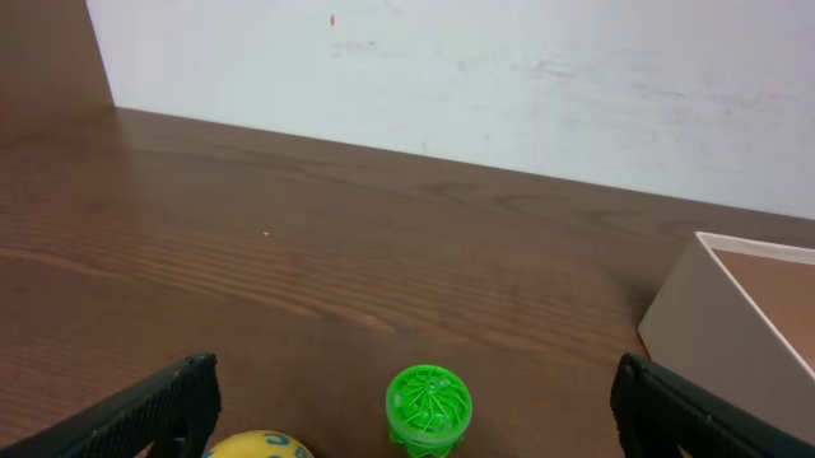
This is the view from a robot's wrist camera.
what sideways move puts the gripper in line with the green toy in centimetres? 1.1 centimetres right
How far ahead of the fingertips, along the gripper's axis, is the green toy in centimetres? roughly 10.0 centimetres
